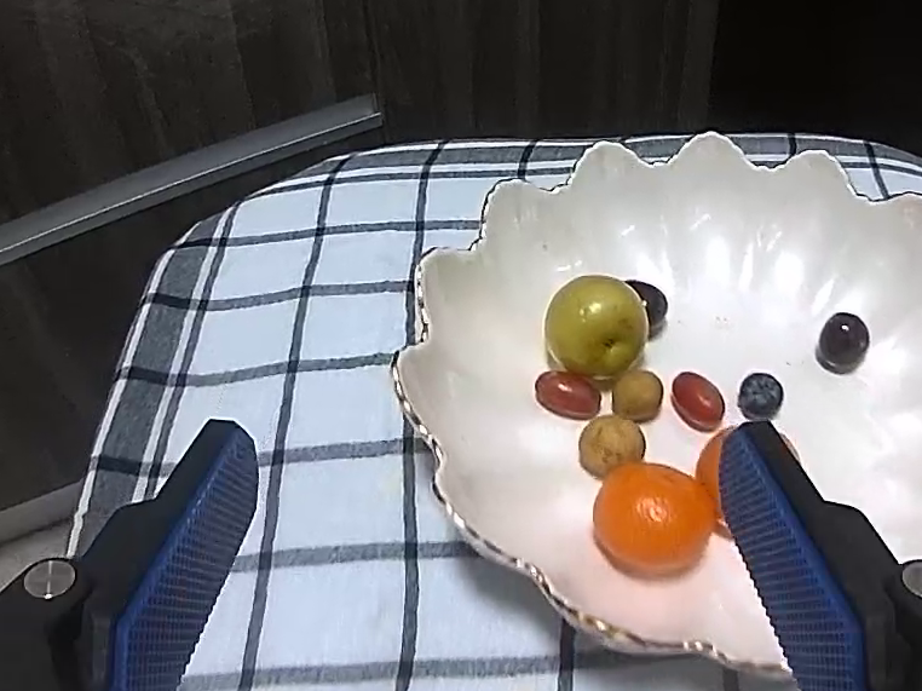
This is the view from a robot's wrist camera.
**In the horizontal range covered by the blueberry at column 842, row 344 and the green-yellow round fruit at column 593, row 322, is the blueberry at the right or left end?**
right

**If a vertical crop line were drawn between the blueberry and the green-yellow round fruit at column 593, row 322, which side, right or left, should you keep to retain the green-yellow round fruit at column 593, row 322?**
left

